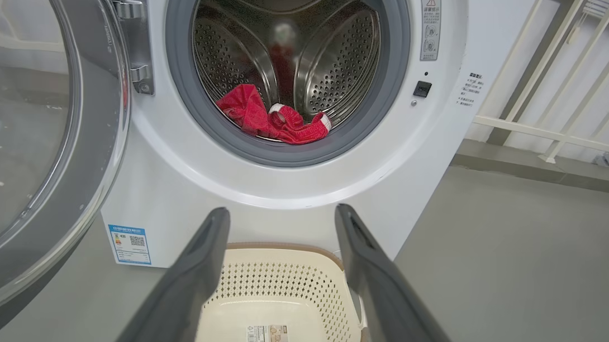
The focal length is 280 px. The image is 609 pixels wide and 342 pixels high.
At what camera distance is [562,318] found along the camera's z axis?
0.668 metres

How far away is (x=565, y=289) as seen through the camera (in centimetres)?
76.1

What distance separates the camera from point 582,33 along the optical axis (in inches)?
46.88

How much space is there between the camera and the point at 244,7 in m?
0.579

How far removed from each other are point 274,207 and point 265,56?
397mm

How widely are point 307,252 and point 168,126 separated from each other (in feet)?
1.097

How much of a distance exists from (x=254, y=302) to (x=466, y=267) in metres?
0.582

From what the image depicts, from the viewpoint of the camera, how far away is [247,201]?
1.553 feet

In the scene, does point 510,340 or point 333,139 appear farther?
point 510,340

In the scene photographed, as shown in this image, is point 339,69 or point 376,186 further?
point 339,69

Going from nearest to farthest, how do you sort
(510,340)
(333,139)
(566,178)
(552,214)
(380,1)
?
1. (380,1)
2. (333,139)
3. (510,340)
4. (552,214)
5. (566,178)

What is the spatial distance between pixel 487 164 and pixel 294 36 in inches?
48.26

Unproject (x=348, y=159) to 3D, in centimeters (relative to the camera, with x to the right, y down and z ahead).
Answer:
(7.3, -1.9, 46.4)

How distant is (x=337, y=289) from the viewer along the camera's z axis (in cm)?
51.1

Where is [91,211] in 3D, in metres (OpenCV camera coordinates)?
(-0.178, 0.034, 0.217)

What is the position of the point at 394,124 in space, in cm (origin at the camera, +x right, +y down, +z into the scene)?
(14.1, -7.3, 43.5)

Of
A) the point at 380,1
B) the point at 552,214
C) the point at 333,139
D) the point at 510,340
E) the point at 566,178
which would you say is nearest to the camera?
the point at 380,1

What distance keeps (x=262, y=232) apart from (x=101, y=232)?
401 mm

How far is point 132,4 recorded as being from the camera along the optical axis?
0.293 metres

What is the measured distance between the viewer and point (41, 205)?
22.0cm

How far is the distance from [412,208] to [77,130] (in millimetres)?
504

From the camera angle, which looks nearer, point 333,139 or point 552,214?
point 333,139

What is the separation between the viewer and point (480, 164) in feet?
4.547
